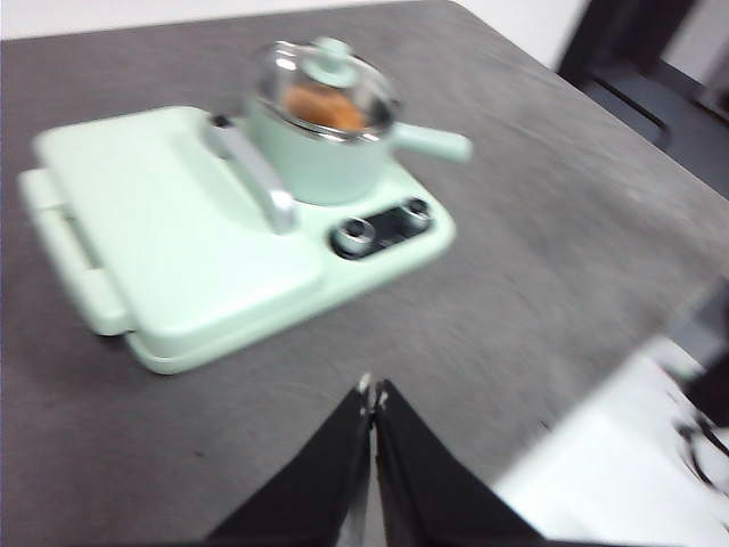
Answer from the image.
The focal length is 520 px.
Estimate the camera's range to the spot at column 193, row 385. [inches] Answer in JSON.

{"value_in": 17.5}

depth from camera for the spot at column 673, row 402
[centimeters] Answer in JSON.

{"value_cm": 55.6}

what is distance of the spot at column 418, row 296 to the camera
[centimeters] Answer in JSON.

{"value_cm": 56.8}

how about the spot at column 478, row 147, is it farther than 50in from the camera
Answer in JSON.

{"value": false}

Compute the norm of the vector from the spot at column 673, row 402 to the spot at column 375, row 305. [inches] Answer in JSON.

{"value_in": 13.2}

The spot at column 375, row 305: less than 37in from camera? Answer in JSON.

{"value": true}

